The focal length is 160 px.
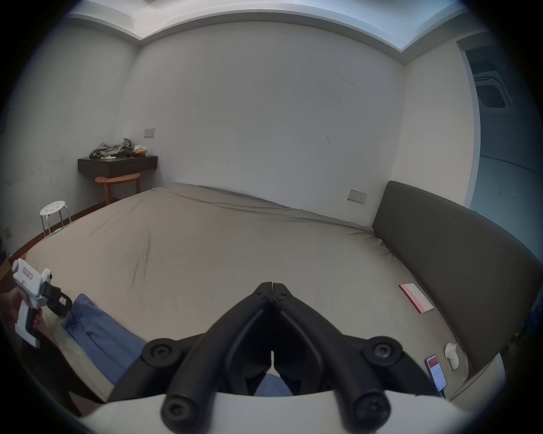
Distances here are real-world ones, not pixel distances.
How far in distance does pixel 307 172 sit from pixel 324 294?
1.027m

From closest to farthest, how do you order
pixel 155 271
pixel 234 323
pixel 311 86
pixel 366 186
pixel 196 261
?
pixel 234 323, pixel 155 271, pixel 196 261, pixel 311 86, pixel 366 186

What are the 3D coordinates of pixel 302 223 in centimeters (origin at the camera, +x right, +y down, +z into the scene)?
(22.4, 4.3, 112.9)

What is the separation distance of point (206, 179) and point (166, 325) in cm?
132.3

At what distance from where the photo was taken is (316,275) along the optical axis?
2.038 feet

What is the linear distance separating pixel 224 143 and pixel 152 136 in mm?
901

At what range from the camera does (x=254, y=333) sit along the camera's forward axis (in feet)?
0.224

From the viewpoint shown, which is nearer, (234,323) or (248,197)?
(234,323)

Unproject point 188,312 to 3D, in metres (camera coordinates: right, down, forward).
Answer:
(-0.223, 0.256, 0.348)

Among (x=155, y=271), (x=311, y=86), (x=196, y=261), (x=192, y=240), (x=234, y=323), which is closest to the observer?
(x=234, y=323)

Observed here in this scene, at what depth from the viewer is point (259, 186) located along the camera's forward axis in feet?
4.529

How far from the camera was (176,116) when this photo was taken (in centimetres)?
119.6

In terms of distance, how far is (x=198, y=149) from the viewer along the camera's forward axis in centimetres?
130.6

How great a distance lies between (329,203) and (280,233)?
2.292 feet

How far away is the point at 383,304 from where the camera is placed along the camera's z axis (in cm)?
49.4

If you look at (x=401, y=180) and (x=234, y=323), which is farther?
(x=401, y=180)

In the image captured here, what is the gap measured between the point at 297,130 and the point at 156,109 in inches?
59.20

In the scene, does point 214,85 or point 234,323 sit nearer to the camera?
point 234,323

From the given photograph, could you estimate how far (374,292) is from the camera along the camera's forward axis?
56.2cm

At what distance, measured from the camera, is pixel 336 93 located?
1.029 metres

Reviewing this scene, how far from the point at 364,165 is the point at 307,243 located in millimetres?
940

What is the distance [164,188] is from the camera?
1183 millimetres

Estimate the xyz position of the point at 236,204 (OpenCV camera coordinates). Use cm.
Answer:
(-25.9, -10.0, 117.5)
